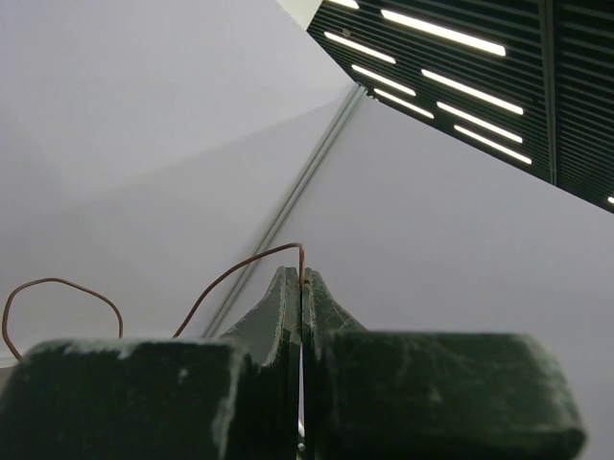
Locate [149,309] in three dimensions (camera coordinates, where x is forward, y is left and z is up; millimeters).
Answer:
(1017, 431, -209)

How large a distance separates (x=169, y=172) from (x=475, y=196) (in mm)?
700

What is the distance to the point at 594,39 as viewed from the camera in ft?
7.665

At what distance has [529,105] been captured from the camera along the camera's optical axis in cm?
342.0

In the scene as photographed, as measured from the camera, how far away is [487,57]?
10.277 ft

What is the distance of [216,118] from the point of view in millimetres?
837

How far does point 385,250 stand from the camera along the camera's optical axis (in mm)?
972

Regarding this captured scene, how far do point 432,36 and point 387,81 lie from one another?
143.6cm

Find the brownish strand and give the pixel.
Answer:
(239, 265)

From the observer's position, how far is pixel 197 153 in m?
0.854

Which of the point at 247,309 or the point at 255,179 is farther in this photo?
the point at 247,309

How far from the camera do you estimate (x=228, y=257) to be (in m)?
1.124

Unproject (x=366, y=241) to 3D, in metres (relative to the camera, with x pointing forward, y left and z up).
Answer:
(1.004, -0.154, -0.026)

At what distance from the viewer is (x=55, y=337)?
33.85 inches

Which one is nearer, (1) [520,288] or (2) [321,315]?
(2) [321,315]

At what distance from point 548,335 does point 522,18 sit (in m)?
2.622

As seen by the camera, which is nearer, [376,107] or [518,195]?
[518,195]

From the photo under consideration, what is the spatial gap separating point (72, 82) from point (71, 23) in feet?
0.293
